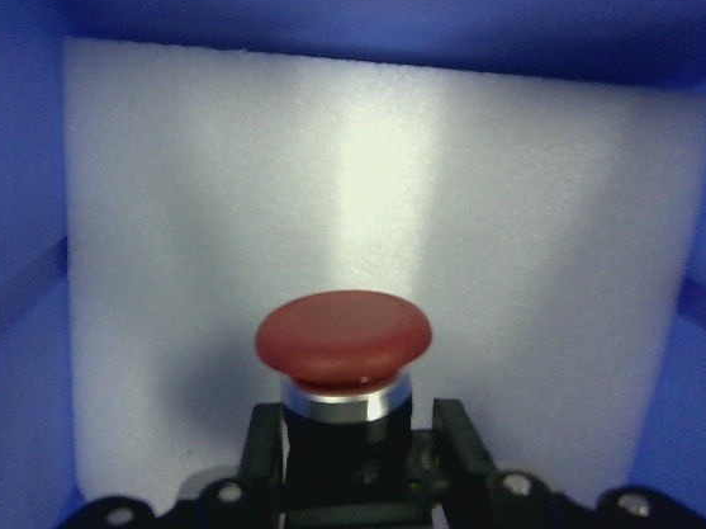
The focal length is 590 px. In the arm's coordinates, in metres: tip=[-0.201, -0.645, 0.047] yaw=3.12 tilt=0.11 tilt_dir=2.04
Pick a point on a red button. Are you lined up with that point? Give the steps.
Red button: at (344, 338)
Where the gripper would land: (349, 403)
Offset right in the picture ~ -0.005 m
Offset up in the picture ~ 0.039 m
Picture right, in the arm's axes = (cos(yaw), sin(yaw)) = (cos(3.12), sin(3.12)) = (-1.000, 0.022)
Picture up, in the arm's axes = (-sin(yaw), cos(yaw)) = (-0.022, -1.000)
Move = offset right * picture right + offset up * picture up = -0.005 * (-1.000, 0.022) + 0.039 * (-0.022, -1.000) = (0.004, -0.039) m
New position = tip + move = (-0.201, -0.645) + (0.004, -0.039) = (-0.197, -0.684) m
Distance to move = sqrt(0.004**2 + (-0.039)**2) = 0.039 m
Lined up (within 0.02 m)? 0.039 >= 0.02, so no
